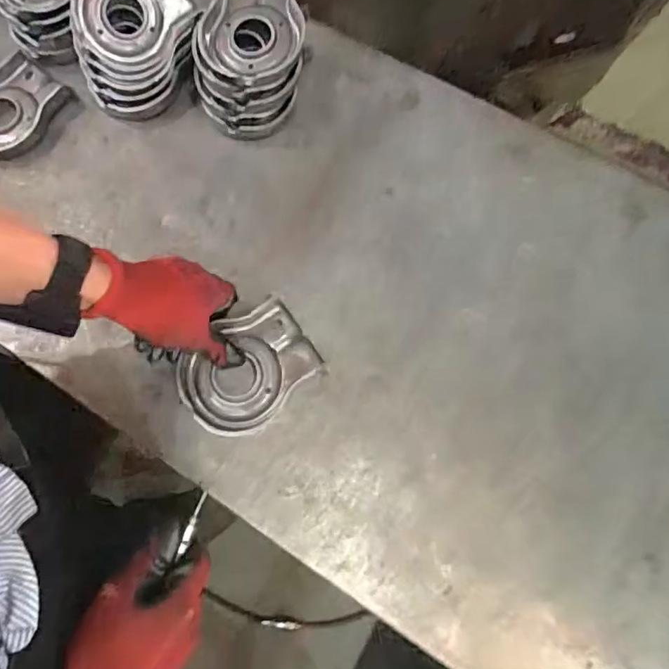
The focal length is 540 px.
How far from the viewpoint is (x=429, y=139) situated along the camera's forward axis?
58.0 cm

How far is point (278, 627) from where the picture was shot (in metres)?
1.148

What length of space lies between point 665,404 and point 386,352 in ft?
0.833

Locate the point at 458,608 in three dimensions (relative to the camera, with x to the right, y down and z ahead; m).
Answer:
(0.095, 0.218, 0.488)

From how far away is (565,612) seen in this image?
0.495 m

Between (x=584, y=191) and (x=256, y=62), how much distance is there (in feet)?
1.212

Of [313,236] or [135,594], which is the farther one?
[313,236]

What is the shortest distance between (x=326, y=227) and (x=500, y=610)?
1.191 ft

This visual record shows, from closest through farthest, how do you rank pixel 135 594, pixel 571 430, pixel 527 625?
pixel 135 594 < pixel 527 625 < pixel 571 430

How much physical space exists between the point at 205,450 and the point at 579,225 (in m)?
0.440

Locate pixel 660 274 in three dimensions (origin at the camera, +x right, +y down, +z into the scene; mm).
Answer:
(317, -66, 584)

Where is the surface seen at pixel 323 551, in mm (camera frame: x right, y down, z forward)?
(-14, 178, 482)

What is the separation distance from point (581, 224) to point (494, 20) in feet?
4.021

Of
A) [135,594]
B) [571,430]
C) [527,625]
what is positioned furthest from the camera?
[571,430]

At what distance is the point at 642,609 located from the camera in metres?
0.502

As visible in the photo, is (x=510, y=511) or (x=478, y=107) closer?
(x=510, y=511)

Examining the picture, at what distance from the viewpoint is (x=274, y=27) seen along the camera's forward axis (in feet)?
1.630

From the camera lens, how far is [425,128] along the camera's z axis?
0.591 meters

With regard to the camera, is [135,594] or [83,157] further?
[83,157]

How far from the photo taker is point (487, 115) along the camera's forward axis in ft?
1.965

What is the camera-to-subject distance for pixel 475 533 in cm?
50.7

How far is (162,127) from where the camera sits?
0.563 meters

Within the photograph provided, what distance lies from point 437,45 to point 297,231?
1.321 m
